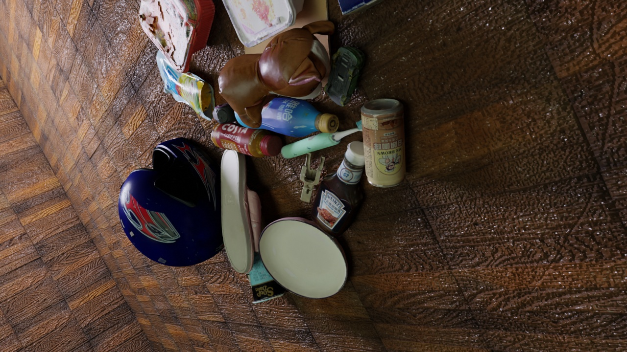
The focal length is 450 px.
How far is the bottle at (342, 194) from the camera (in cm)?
75.7
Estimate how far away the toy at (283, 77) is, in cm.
67.5
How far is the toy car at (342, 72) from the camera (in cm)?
65.2
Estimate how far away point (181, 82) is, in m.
0.981
